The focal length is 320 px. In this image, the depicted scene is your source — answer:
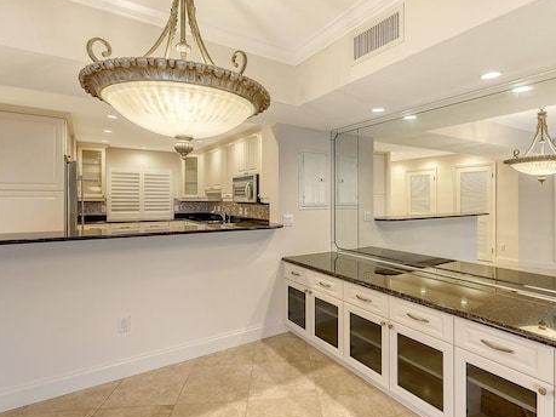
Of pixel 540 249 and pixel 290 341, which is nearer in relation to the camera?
pixel 540 249

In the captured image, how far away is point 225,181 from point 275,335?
7.55 ft

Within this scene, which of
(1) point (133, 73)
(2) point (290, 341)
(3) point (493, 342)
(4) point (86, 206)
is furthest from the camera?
(4) point (86, 206)

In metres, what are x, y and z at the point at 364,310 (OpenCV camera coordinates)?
(0.65, 0.76, 2.34)

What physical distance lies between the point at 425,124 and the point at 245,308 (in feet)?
7.81

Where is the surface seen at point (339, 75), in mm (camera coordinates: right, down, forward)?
(430, -907, 2159)

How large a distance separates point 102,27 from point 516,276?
302 cm

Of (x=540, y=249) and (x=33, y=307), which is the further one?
(x=33, y=307)

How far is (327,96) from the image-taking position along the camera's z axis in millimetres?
2365

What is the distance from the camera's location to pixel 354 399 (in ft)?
7.31

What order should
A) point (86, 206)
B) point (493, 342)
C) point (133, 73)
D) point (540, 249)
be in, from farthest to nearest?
1. point (86, 206)
2. point (540, 249)
3. point (493, 342)
4. point (133, 73)

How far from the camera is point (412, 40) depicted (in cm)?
163

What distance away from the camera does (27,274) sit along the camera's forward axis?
240cm

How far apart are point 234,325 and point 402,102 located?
2523mm

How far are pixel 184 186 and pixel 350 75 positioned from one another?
15.4 feet

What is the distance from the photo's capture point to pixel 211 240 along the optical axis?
3.06 metres

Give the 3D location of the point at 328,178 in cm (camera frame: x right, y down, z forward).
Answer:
(58, -33, 356)

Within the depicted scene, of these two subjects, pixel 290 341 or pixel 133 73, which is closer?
pixel 133 73

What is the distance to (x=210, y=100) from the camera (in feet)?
3.91

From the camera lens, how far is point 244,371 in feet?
8.81

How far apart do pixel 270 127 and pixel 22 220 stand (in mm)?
2684

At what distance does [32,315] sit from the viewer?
243cm

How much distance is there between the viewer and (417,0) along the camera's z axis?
5.29 ft
